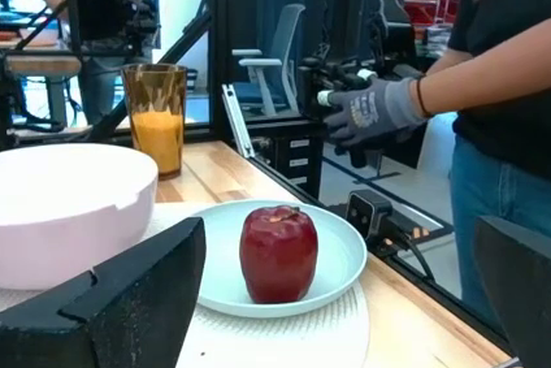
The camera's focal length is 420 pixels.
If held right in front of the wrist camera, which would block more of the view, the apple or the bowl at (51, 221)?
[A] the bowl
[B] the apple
A

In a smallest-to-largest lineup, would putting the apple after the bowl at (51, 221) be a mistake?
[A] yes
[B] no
A

